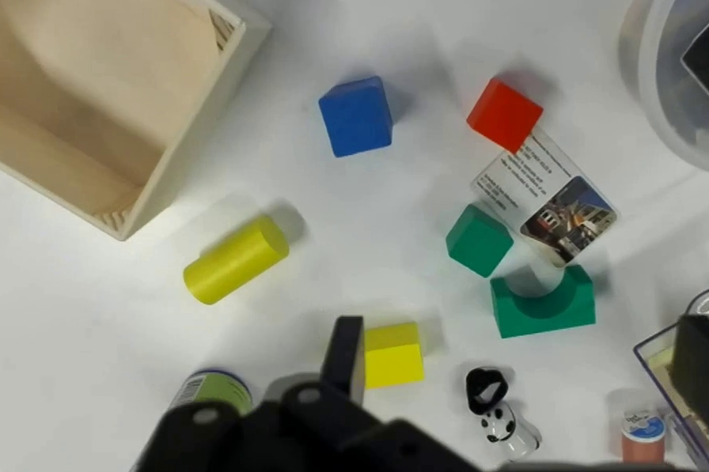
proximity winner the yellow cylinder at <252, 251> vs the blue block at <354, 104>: blue block
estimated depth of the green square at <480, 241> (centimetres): 34.0
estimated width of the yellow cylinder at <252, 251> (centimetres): 2.8
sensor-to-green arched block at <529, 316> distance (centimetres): 36.0
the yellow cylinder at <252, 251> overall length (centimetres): 6.6
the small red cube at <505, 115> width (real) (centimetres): 3.3
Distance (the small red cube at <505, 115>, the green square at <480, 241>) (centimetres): 7.3
